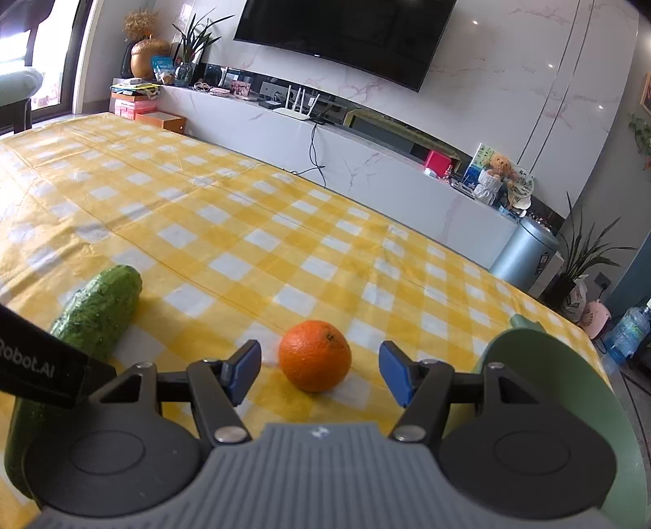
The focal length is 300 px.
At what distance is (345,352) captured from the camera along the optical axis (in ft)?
0.584

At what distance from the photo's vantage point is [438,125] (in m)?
1.521

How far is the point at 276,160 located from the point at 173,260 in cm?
157.6

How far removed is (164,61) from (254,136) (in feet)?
3.559

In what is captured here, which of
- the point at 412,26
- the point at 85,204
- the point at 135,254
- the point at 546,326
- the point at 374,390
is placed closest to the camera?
the point at 374,390

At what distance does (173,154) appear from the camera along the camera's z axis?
0.403m

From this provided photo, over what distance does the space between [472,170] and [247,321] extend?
1.754 meters

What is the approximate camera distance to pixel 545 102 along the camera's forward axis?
3.927ft

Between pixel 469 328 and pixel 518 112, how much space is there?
1.721 meters

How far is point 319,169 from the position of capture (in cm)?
162.3

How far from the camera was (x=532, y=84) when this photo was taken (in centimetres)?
117.6

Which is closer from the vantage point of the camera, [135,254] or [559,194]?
[135,254]

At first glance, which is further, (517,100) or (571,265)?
(571,265)

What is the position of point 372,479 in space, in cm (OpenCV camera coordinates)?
(0.9, 3.5, 4.3)

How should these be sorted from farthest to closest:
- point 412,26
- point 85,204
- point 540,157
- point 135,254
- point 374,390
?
point 540,157 > point 412,26 > point 85,204 > point 135,254 > point 374,390

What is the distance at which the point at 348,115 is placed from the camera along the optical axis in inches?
65.64

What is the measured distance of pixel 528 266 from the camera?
123.3 centimetres

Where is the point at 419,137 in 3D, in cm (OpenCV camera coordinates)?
(58.2, -81.0, 161.2)

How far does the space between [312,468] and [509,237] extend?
1.757 meters

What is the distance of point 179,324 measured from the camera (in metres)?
0.187

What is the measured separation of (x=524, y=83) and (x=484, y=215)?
868 mm

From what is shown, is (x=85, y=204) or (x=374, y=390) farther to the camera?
(x=85, y=204)

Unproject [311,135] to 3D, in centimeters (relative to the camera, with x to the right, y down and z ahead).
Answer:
(-5.2, -75.5, 154.1)
